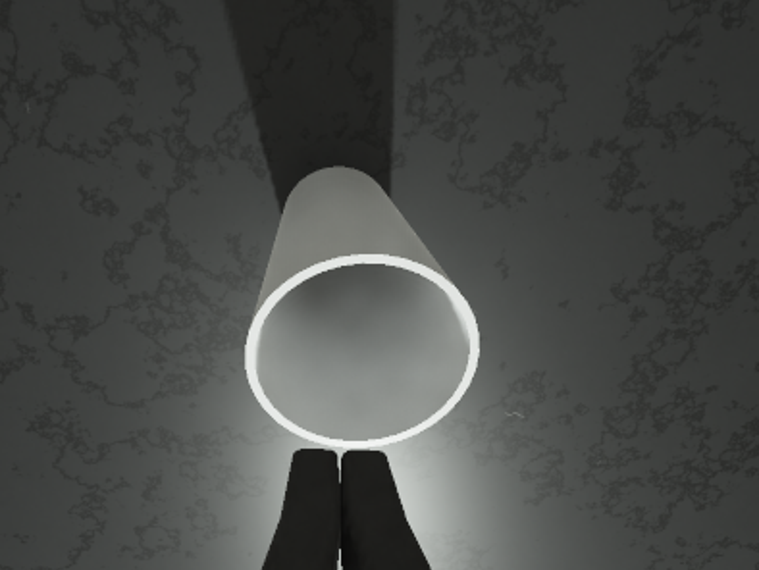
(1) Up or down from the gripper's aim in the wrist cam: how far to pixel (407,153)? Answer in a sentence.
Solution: Shift 1.9 cm up to line up.
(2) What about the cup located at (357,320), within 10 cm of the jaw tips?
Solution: nope
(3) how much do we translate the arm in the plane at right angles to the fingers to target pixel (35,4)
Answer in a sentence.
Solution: Shift 11.8 cm to the left and 8.5 cm up.
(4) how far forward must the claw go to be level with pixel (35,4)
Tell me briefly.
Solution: Pixel (35,4): 17.4 cm.
